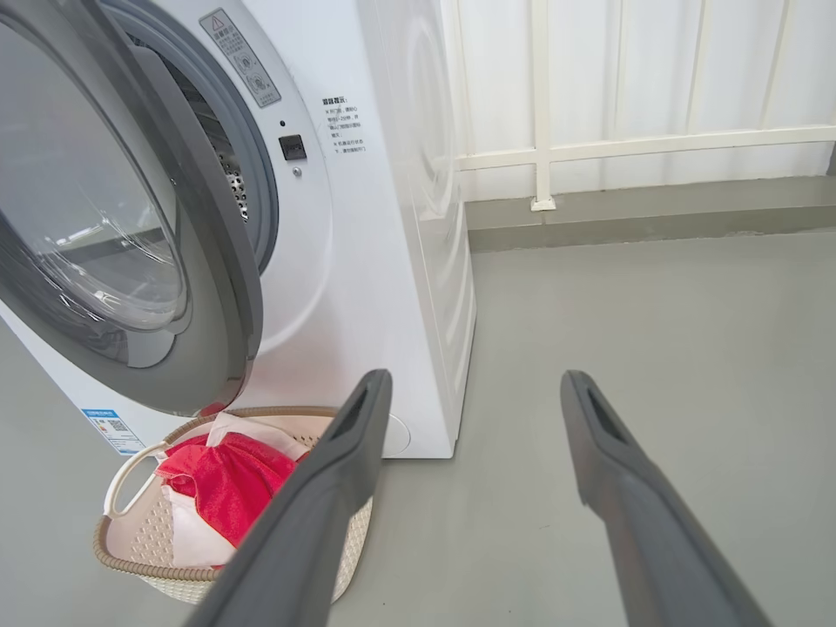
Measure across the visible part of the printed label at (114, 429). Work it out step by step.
True size ≈ 10.3 cm
Edge pixels: (96, 409), (135, 453)
Size in the image = sqrt((135 - 96)^2 + (453 - 409)^2) = 59 px
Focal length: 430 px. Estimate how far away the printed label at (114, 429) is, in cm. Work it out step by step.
Depth = focal length * true size / size in the image = 430 * 10.3 / 59 = 75.1 cm
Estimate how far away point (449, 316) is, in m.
0.697
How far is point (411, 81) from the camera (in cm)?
51.0
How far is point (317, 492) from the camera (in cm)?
7.5
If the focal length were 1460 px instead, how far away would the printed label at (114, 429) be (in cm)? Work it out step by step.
Depth = focal length * true size / size in the image = 1460 * 10.3 / 59 = 254.9 cm
